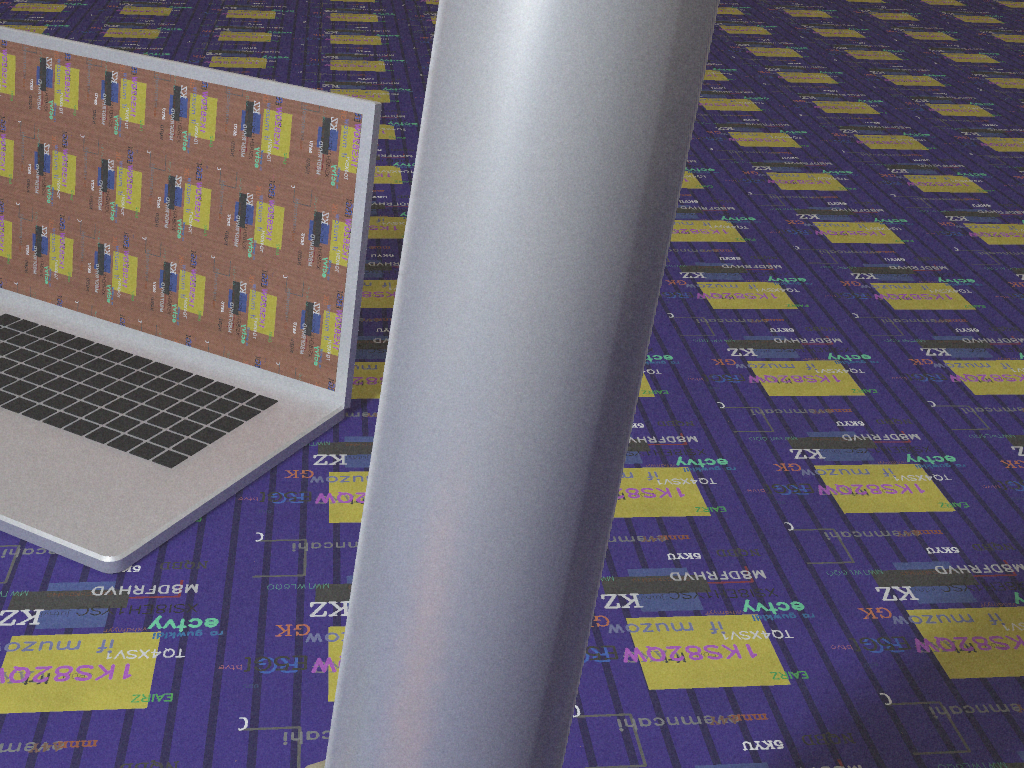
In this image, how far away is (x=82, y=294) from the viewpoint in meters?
1.019

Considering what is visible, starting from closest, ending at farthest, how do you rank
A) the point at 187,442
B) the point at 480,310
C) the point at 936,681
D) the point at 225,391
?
the point at 480,310, the point at 936,681, the point at 187,442, the point at 225,391

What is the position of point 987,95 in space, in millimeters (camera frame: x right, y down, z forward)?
(696, -422, 1930)

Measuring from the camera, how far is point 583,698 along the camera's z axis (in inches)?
26.85

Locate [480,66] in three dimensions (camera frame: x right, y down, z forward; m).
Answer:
(-0.007, -0.073, 0.303)

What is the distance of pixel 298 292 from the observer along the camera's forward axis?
92.5cm

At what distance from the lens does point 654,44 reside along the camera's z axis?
0.300m

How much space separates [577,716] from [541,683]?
337mm

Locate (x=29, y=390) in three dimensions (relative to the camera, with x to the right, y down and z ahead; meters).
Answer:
(-0.338, 0.005, 0.923)

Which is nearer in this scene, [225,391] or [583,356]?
[583,356]

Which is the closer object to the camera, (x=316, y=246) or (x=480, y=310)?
(x=480, y=310)

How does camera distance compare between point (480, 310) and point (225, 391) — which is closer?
point (480, 310)

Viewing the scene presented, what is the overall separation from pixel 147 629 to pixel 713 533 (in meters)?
0.346

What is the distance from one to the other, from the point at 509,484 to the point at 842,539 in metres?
0.554

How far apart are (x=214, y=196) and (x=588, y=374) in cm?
67.4

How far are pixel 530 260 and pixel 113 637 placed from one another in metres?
0.481

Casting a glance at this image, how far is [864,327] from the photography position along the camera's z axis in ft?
3.729

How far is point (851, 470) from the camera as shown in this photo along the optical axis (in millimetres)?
912

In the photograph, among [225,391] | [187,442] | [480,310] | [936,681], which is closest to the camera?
[480,310]

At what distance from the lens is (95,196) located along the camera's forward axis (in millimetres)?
992

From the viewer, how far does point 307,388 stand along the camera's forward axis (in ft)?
3.086

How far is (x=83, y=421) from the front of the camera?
887 millimetres

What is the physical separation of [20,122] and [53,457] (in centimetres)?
30.9
